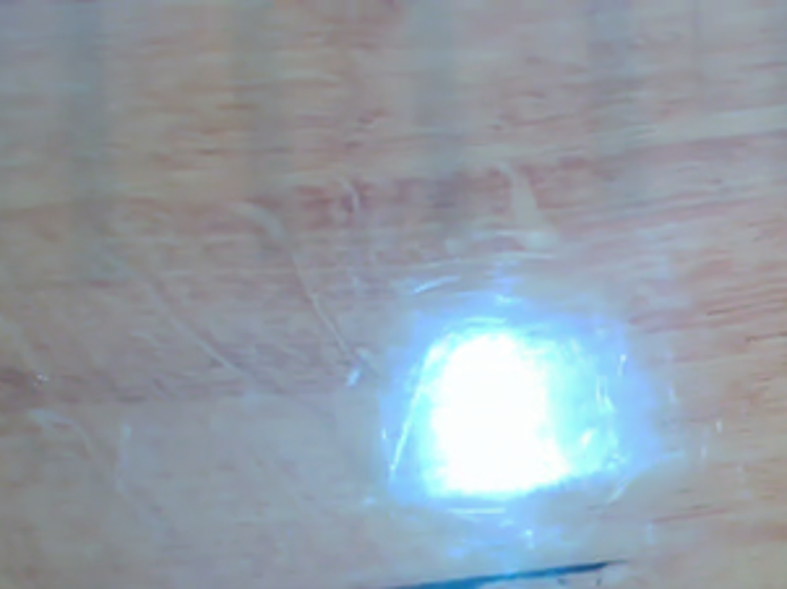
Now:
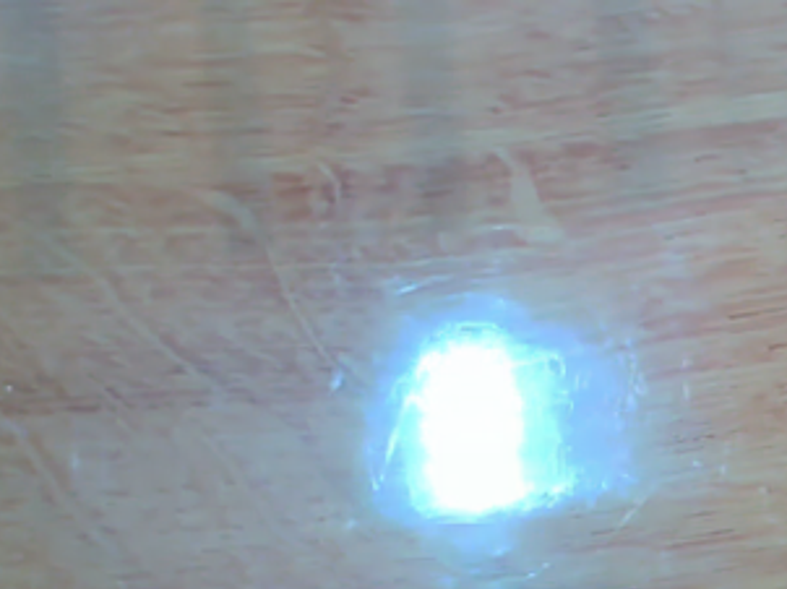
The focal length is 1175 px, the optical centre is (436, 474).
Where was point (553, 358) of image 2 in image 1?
[552, 350]
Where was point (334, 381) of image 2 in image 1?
[353, 373]
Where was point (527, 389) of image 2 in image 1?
[531, 379]
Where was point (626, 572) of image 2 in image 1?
[616, 542]
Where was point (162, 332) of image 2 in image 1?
[200, 330]
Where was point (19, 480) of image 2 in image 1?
[73, 463]
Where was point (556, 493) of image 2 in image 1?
[553, 473]
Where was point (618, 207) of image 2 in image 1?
[608, 214]
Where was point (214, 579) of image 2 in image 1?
[247, 550]
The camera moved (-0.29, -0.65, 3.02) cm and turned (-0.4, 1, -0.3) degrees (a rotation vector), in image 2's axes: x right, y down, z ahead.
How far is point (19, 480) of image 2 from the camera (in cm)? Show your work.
In image 1: (73, 463)
Lens distortion: small
Corrected for the turn = (73, 463) rotated by (0.4, -1, 0.3) degrees = (50, 453)
Parallax in x = 50 − 19 = 31 px
Pixels from centre = 50 − 436 = -386 px
Depth = (focal length × move right − pixels from centre × move ahead) / parallax = (1175 × (-0.29) − (-386) × 3.02) / 31 = (-340.75 − (-1165.72)) / 31 = 824.97 / 31 = 26.6 cm
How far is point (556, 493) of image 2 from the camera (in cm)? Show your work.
In image 1: (553, 473)
Lens distortion: small
Corrected for the turn = (553, 473) rotated by (0.4, -1, 0.3) degrees = (532, 465)
Parallax in y = 465 − 493 = -28 px
Pixels from centre = 465 − 474 = -9 px
Depth = (focal length × move down − pixels from centre × move ahead) / parallax = (1175 × (-0.65) − (-9) × 3.02) / (-28) = (-763.75 − (-27.18)) / (-28) = -736.57 / (-28) = 26.3 cm
